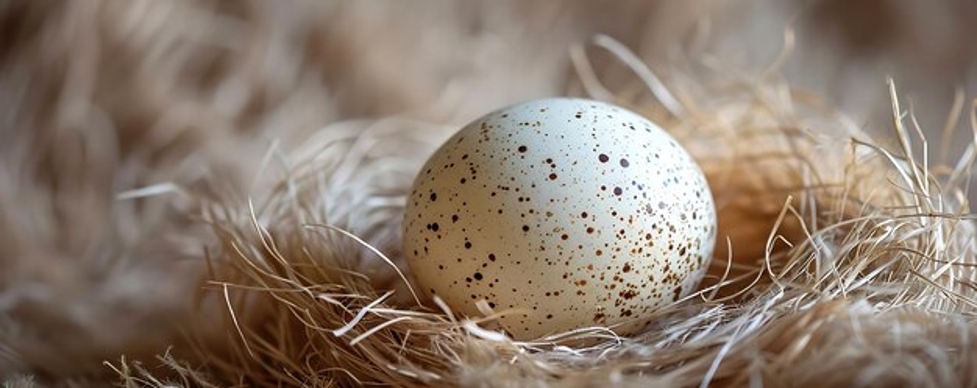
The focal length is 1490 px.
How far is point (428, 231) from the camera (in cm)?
16.6
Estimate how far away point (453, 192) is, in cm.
16.5
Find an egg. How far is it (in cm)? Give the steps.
Pixel: (561, 220)
Endpoints: (405, 220), (714, 217)
Span in pixels = √((714 - 405)² + (220 - 217)²) = 309 px
Physical span ≈ 3.4 cm
Depth = focal length · physical span / span in pixels = 1490 · 3.4 / 309 = 16.4 cm
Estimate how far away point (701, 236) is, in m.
0.169
